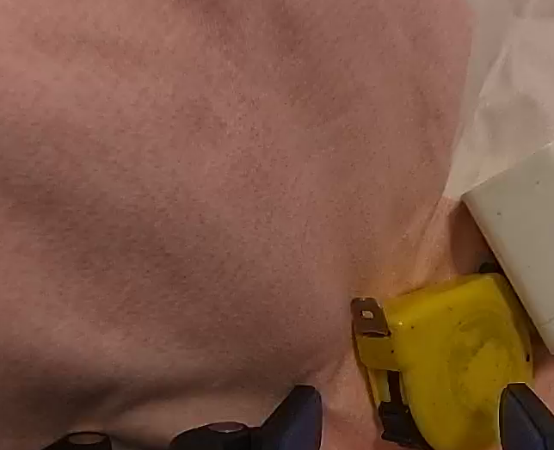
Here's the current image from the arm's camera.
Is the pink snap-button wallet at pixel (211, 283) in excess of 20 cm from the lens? I don't see the pink snap-button wallet anywhere in the frame.
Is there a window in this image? Nope.
Depth estimate for pixel (175, 204), please. Its depth is about 10.2 cm.
How far apart, point to point, are pixel (83, 238) and the pink duvet at pixel (66, 60)? Somewhere around 2.6 cm.
At which pixel can you see the yellow tape measure, and how far away, in cm? (446, 361), 15.4 cm
